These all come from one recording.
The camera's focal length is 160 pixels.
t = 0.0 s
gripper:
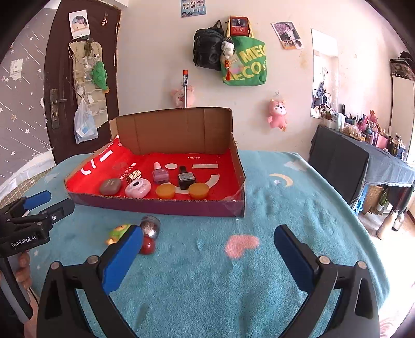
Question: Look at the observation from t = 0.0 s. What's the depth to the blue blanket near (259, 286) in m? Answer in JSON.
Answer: {"answer_m": 0.144}

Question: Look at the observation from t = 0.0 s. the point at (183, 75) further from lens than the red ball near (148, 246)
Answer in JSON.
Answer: {"answer": true}

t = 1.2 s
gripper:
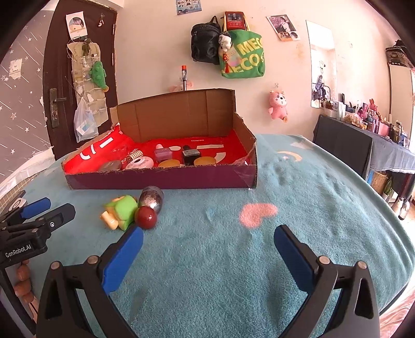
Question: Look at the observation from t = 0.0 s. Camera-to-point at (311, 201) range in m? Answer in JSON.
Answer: {"answer_m": 0.273}

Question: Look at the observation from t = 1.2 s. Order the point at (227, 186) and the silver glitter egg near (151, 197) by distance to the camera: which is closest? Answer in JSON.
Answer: {"answer": "silver glitter egg near (151, 197)"}

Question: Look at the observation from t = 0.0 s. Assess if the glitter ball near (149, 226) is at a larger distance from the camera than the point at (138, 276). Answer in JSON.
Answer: {"answer": true}

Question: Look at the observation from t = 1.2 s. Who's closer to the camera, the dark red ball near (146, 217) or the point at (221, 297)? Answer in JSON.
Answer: {"answer": "point at (221, 297)"}

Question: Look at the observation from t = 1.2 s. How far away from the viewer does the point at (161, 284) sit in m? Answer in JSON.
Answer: {"answer_m": 0.108}

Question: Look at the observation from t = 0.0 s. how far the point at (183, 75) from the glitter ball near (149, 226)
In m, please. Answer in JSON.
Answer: {"answer_m": 1.251}

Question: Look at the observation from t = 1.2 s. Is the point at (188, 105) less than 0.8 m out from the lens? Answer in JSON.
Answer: {"answer": true}

